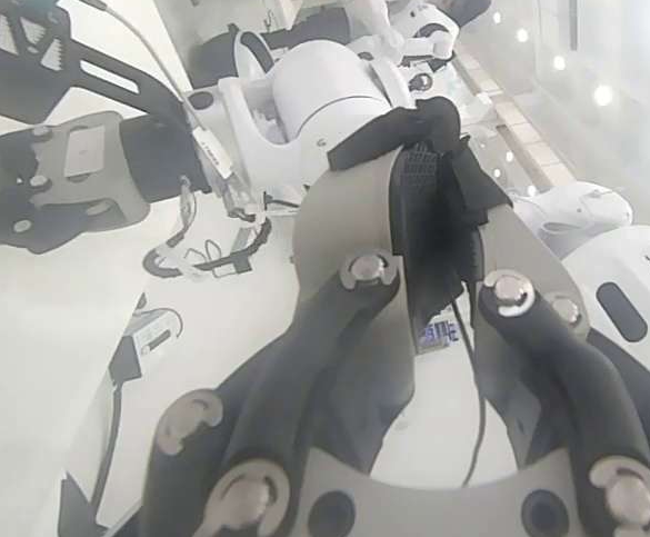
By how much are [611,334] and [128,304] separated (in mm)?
496

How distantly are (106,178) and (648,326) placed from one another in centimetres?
41.6

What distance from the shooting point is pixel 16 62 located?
0.790 feet

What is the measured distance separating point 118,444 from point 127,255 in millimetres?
1206

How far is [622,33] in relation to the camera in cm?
465.8

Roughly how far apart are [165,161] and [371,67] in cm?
15.8

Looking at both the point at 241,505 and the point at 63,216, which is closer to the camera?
the point at 241,505

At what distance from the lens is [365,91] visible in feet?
1.091

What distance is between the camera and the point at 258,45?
8.072ft

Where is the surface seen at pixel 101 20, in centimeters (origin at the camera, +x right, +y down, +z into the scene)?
(-25.6, -30.0, 62.5)

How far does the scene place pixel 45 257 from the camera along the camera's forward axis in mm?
513

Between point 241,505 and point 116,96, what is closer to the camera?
point 241,505

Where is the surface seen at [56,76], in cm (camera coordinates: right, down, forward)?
(-11.7, -9.1, 24.9)

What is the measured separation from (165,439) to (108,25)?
678 mm

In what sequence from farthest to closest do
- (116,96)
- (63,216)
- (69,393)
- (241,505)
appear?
1. (69,393)
2. (63,216)
3. (116,96)
4. (241,505)

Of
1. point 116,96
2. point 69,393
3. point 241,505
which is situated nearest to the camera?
point 241,505

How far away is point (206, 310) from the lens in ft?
7.811

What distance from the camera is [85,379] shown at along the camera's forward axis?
0.544 metres

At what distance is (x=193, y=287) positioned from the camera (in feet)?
7.601

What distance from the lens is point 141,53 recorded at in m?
0.705

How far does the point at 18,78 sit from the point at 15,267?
0.270m

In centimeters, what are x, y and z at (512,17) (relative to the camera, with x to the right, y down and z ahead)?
(258.8, -350.7, 601.6)
